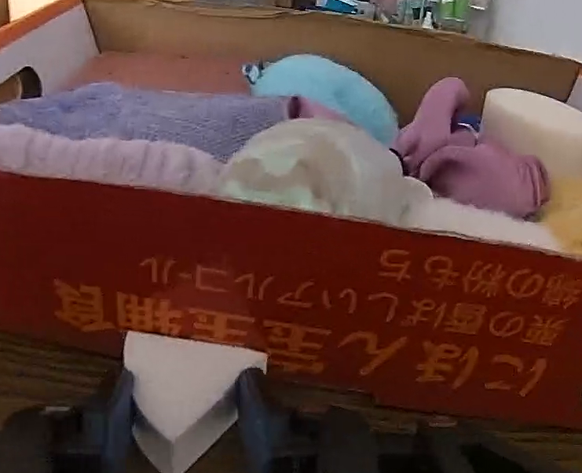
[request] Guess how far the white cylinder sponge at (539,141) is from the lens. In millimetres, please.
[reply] 250 millimetres
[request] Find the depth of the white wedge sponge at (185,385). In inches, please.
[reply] 6.0 inches
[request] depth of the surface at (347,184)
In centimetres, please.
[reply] 15.7 centimetres
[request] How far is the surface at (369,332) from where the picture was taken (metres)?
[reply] 0.162 metres
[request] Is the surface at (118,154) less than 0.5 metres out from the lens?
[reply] yes
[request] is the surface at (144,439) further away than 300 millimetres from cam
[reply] no
